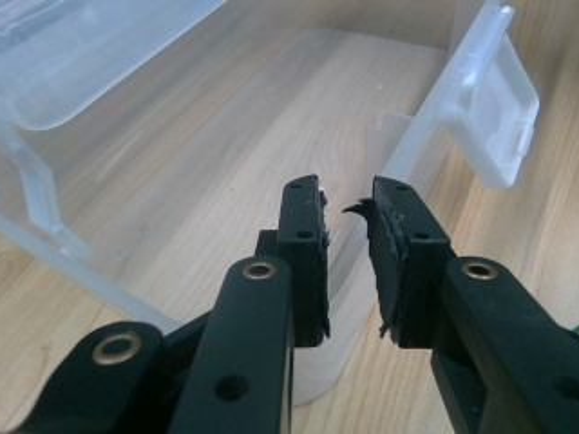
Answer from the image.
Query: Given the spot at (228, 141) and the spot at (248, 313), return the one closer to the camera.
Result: spot at (248, 313)
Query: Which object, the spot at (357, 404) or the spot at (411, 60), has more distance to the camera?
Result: spot at (411, 60)
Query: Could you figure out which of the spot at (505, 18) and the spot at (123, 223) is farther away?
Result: spot at (123, 223)
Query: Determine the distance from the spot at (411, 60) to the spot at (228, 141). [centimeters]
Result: 17.0
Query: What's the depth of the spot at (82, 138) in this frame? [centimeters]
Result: 31.8
